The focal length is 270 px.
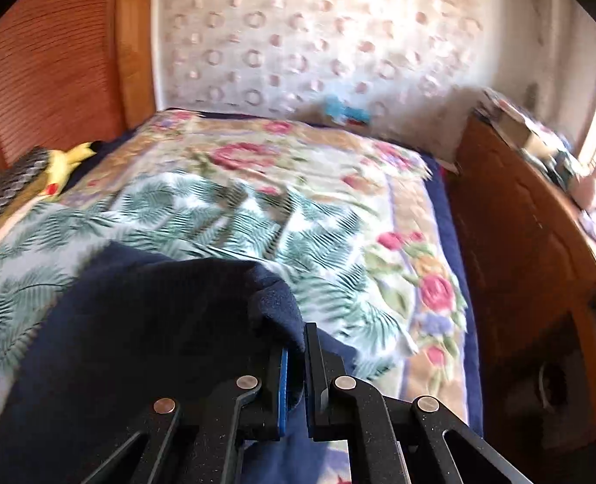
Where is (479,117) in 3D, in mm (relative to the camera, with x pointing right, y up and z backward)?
(1167, 839, -1319)

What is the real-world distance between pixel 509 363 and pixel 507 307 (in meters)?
0.244

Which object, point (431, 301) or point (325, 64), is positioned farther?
point (325, 64)

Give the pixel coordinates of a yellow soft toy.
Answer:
[71, 158]

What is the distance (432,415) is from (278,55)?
1.947m

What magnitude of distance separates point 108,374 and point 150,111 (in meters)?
2.361

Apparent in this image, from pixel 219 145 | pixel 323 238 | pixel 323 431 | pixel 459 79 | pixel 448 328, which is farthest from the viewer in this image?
pixel 459 79

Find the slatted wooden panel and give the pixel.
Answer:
(37, 76)

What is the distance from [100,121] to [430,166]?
1556 mm

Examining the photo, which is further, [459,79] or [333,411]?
[459,79]

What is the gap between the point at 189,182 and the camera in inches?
28.99

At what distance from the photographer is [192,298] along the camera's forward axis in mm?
174

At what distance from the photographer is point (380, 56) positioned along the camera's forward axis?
136.5 cm

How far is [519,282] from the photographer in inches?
32.65

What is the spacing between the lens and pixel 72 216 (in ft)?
0.939

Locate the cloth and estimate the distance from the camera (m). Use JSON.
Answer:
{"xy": [144, 336], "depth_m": 0.158}

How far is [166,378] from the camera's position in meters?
0.135

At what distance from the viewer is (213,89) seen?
1.734 metres

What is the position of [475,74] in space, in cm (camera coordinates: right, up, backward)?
(113.8, 111.8, -121.0)

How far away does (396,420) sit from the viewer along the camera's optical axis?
0.058 metres
